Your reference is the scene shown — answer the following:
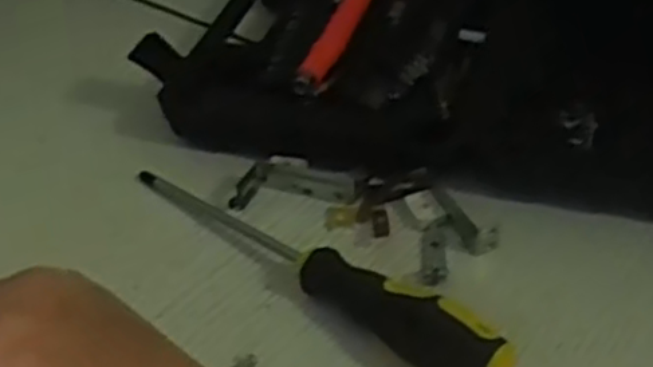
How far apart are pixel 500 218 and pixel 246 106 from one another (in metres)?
0.16

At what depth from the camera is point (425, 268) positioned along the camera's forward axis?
422 millimetres

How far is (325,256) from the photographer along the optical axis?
40.9 cm

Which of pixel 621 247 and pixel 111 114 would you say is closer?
pixel 621 247

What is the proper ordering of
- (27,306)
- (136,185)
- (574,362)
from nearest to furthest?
(27,306) → (574,362) → (136,185)

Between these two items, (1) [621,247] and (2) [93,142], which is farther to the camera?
(2) [93,142]

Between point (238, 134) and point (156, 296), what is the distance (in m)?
0.12

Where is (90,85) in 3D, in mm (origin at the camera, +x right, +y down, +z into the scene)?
(-143, -60, 570)

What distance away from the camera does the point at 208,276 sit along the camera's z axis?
426mm

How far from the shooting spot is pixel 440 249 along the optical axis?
1.418 ft

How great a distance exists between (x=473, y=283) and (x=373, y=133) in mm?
112

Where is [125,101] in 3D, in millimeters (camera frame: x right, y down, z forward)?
(-117, -48, 545)

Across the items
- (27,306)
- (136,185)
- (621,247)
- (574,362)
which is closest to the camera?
(27,306)

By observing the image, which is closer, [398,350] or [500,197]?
[398,350]

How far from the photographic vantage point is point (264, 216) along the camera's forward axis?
46.3cm

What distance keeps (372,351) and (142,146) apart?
193 mm

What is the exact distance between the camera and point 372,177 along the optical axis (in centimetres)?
47.2

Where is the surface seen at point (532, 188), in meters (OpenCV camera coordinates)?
(0.105, 0.002, 0.456)

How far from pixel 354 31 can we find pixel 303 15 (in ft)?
0.12

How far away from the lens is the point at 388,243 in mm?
440

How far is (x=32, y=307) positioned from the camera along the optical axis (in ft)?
0.74

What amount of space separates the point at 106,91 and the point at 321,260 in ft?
0.72

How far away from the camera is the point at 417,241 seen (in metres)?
0.44
